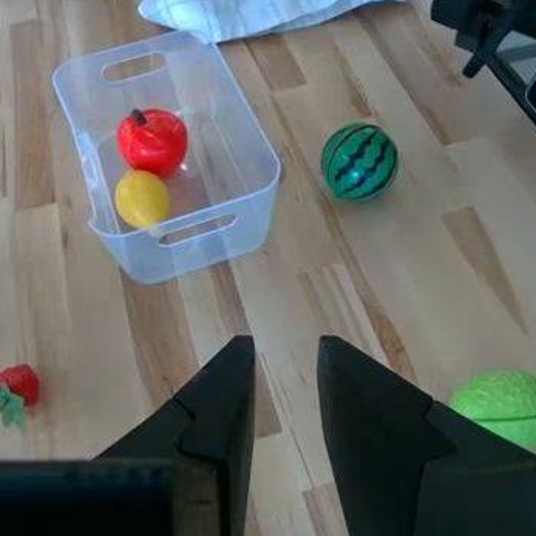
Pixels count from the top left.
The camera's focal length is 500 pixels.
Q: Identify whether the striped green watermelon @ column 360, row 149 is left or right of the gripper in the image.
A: Right.
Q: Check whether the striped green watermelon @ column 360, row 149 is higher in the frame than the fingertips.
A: Yes.
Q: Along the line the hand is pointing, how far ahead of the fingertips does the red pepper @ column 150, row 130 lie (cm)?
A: 32.6 cm.
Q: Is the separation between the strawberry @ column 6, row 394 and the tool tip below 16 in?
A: Yes.
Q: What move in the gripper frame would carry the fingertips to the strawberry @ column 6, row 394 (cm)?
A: Left by 17.2 cm, then down by 13.2 cm, then forward by 18.7 cm.
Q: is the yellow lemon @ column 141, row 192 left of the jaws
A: Yes.
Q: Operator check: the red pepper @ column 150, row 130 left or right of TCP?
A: Left.
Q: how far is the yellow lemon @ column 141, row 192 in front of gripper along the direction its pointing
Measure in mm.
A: 291 mm.
